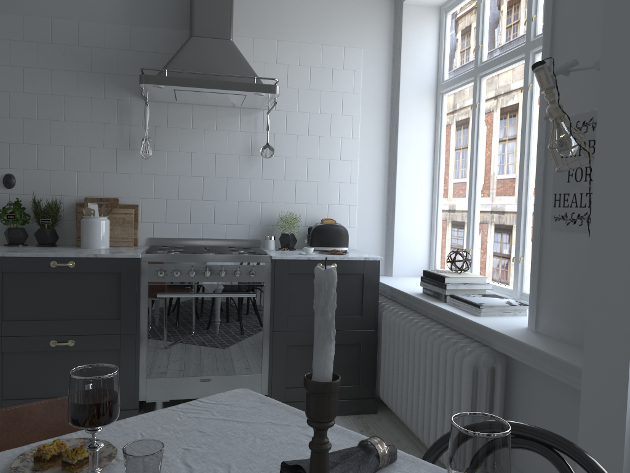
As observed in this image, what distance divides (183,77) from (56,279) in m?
1.39

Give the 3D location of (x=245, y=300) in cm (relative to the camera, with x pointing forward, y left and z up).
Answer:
(337, 43, -39)

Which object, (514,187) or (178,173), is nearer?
(514,187)

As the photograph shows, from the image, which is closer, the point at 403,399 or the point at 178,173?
the point at 403,399

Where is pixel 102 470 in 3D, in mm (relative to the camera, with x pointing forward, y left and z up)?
(1016, 396, -436)

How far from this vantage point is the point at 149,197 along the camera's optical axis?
12.5 feet

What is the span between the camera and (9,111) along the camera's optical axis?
11.7 feet

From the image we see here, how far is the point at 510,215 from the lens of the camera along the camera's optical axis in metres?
3.20

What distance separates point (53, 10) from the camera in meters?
3.60

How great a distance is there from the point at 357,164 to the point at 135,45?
69.4 inches

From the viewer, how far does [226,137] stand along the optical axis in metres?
3.89

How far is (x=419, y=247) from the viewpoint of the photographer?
416 centimetres

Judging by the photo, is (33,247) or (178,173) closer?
(33,247)

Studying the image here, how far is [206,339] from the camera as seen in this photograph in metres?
3.34

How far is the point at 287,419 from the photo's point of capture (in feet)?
4.22

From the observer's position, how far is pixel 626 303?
5.25 feet

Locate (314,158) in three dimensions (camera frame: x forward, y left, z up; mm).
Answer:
(4037, 2, 576)

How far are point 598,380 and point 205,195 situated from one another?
9.37ft

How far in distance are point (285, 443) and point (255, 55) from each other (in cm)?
326

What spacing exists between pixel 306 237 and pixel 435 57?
167 centimetres

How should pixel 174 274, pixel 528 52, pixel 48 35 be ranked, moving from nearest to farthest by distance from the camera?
pixel 528 52
pixel 174 274
pixel 48 35

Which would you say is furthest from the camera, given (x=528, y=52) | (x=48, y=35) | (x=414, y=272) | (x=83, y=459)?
(x=414, y=272)

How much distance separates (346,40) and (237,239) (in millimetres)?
1666
